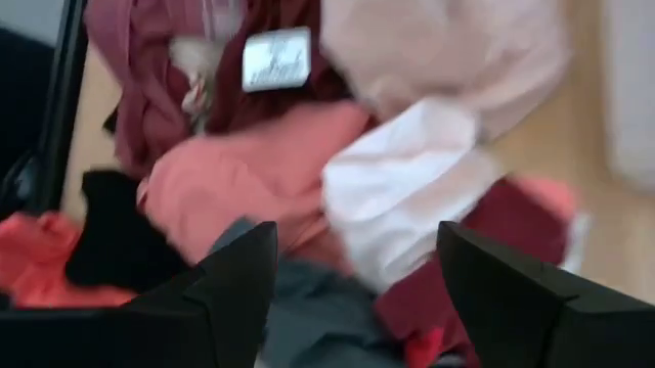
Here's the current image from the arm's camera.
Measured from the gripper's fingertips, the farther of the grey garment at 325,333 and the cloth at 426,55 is the cloth.
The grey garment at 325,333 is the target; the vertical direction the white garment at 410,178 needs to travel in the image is down.
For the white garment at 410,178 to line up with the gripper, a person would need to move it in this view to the left.
